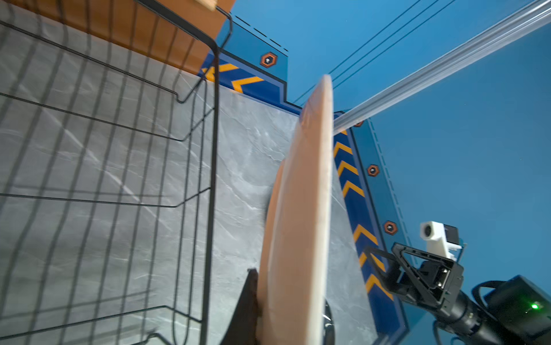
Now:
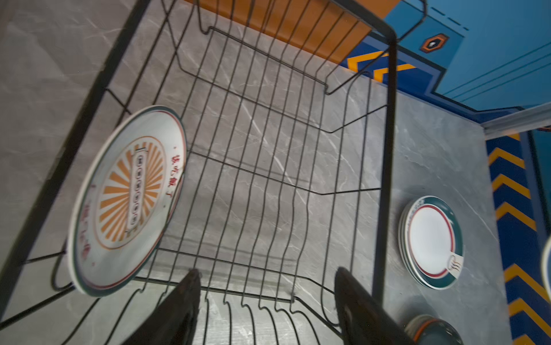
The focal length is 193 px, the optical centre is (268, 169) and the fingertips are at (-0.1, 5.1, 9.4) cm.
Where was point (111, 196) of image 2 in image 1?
out of view
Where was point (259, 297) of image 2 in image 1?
out of view
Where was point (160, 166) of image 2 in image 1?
out of view
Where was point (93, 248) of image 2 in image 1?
out of view
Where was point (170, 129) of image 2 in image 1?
out of view
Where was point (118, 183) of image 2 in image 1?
out of view
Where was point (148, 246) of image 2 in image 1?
out of view
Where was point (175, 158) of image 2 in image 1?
out of view
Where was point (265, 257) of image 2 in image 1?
[96, 303]
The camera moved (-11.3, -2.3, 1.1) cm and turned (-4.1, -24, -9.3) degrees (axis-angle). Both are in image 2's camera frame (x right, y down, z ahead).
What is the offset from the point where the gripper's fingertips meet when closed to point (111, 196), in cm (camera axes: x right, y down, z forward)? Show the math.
Same point in image 1: out of view, so can't triangulate
Depth by eye ≈ 16.8 cm
Right of the camera ≈ -13.7 cm
Down from the camera ≈ 2.2 cm
Offset = (right, down, depth) - fingertips = (-13.7, 2.2, 16.8) - (-0.1, 5.1, 9.4) = (-13.6, -2.9, 7.4) cm
Is that point where the fingertips would close? no
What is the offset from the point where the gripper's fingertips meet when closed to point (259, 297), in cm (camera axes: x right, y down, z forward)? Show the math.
Same point in image 1: out of view, so can't triangulate
Depth by eye ≈ 31.2 cm
Right of the camera ≈ -1.4 cm
Down from the camera ≈ 19.4 cm
Offset = (right, down, depth) - fingertips = (-1.4, 19.4, 31.2) - (-0.1, 5.1, 9.4) = (-1.3, 14.3, 21.8) cm
Is that point where the fingertips would close? no
